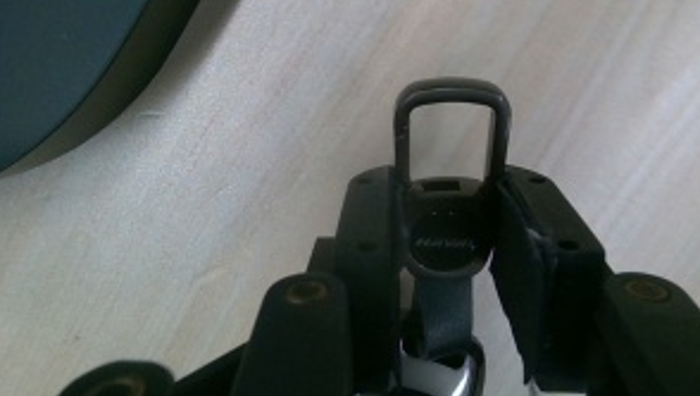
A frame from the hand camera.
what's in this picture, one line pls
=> A wrist-camera view of a black gripper with a small dark looped item between its jaws, above a light wood-look surface.
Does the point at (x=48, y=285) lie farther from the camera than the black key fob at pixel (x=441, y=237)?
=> Yes.
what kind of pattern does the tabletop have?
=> It has a pale wood-grain pattern with soft streaks running diagonally.
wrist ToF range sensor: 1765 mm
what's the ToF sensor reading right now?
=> The wrist ToF sensor reads 1765 mm.
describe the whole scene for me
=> A black gripper reaches in from the bottom of the frame over a pale wood-look surface. Between its jaws is a small dark item with a rounded end and a dark metal loop, with something shiny below it. Part of a large dark object with a curved edge shows in the top left corner.
